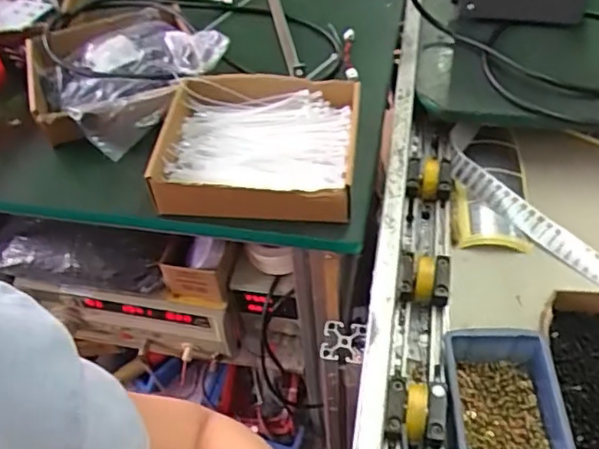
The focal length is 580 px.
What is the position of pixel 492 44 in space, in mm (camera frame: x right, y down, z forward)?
(276, -257, 834)

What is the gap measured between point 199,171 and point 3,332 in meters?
0.409

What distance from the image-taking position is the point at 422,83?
0.747 meters

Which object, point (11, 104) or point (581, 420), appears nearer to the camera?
point (581, 420)

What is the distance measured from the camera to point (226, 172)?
638 millimetres

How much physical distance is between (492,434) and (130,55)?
2.003ft

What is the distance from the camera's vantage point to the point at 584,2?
0.814m

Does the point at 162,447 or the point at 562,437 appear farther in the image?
the point at 562,437

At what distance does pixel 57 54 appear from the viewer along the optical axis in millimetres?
791

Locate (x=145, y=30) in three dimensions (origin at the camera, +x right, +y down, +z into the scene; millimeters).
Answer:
(-205, -258, 777)

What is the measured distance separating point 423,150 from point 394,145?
91 millimetres

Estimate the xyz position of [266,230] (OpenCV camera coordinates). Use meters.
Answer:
(-0.035, 0.006, 0.615)

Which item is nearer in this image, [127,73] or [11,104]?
[127,73]

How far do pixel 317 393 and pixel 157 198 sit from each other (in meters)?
0.500

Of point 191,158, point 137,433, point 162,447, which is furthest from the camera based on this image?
point 191,158

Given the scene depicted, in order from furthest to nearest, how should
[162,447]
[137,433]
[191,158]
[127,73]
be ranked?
1. [127,73]
2. [191,158]
3. [162,447]
4. [137,433]

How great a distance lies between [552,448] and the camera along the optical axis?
1.688 ft

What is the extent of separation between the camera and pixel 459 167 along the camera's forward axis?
2.353 feet

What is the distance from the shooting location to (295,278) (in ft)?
2.696

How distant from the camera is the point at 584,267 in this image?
653mm

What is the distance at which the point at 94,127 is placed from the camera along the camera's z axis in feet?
2.242

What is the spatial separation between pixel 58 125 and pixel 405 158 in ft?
1.364

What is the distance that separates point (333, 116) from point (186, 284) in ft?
1.047
